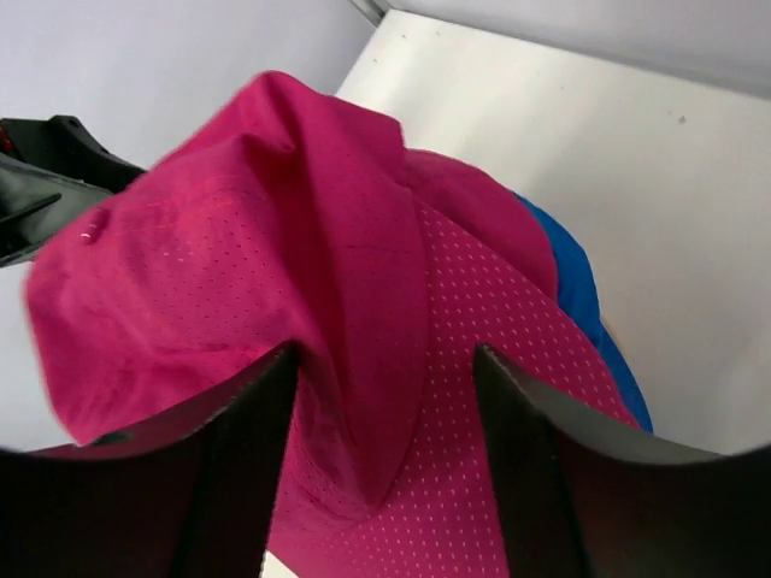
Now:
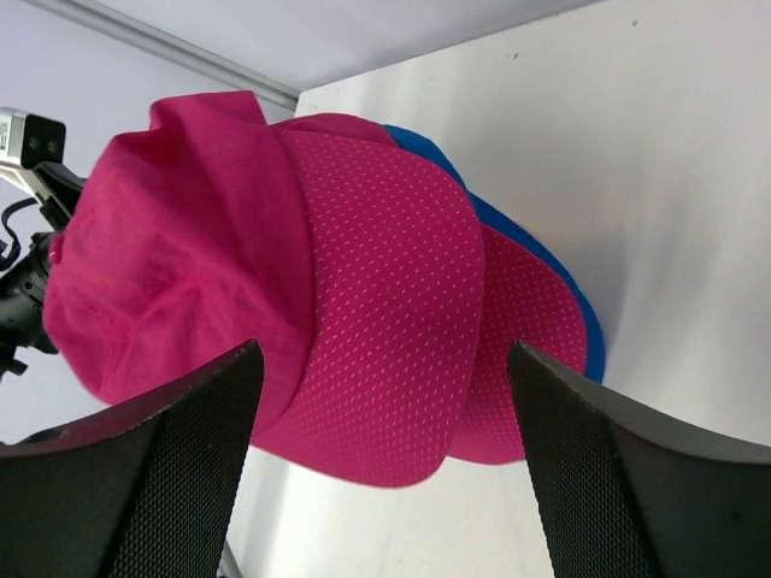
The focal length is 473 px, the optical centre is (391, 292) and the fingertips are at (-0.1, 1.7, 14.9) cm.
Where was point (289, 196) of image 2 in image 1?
[414, 319]
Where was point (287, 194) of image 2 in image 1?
[412, 314]
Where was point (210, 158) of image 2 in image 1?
[333, 222]
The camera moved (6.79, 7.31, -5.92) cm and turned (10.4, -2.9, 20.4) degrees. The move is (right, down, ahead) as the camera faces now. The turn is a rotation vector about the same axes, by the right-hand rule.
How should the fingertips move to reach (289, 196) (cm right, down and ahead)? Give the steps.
In image 1: (414, 319)
Lens distortion: small
Without the rotation = (414, 319) rotated by (-10.4, 2.9, -20.4) degrees = (462, 391)
Disparity in y = 391 - 196 = 195 px
Pixels from centre = 391 - 292 = 99 px
Depth = (focal length * move down - pixels from centre * move ahead) / disparity = (473 * 7.31 - 99 * (-5.92)) / 195 = (3457.63 - (-586.08)) / 195 = 4043.71 / 195 = 20.7 cm
Right of the camera = (x - centre x) * depth / focal length = (289 - 391) * 20.7 / 473 = -4.5 cm
Down from the camera = (y - centre y) * depth / focal length = (196 - 292) * 20.7 / 473 = -4.2 cm
Offset = (right, down, depth) - fingertips = (-4.5, -4.2, 20.7) - (-0.1, 1.7, 14.9) = (-4.4, -5.9, 5.8) cm
If I closed now, would that point be between the fingertips? no
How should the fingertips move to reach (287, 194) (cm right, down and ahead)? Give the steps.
In image 1: (412, 314)
Lens distortion: small
Without the rotation = (412, 314) rotated by (-10.4, 2.9, -20.4) degrees = (458, 387)
Disparity in y = 387 - 194 = 193 px
Pixels from centre = 387 - 292 = 95 px
Depth = (focal length * move down - pixels from centre * move ahead) / disparity = (473 * 7.31 - 95 * (-5.92)) / 193 = (3457.63 - (-562.4)) / 193 = 4020.03 / 193 = 20.8 cm
Right of the camera = (x - centre x) * depth / focal length = (287 - 391) * 20.8 / 473 = -4.6 cm
Down from the camera = (y - centre y) * depth / focal length = (194 - 292) * 20.8 / 473 = -4.3 cm
Offset = (right, down, depth) - fingertips = (-4.6, -4.3, 20.8) - (-0.1, 1.7, 14.9) = (-4.5, -6.0, 5.9) cm
If I closed now, would that point be between the fingertips? no
